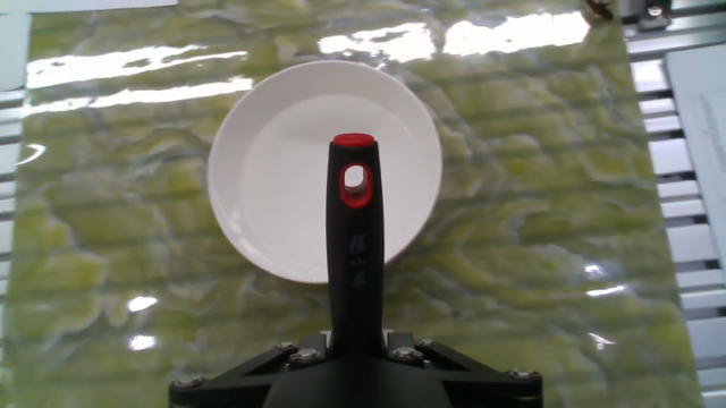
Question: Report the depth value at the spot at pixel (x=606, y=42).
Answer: Approximately 48.9 cm

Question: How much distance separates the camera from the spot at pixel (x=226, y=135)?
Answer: Approximately 41.6 cm

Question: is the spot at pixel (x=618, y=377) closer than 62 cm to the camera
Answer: Yes

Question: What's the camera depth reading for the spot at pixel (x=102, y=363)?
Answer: Approximately 45.9 cm

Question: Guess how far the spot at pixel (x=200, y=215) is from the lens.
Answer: Approximately 48.3 cm

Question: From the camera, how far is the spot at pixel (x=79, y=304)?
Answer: Approximately 47.3 cm

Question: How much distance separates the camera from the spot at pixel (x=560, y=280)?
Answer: Approximately 44.3 cm

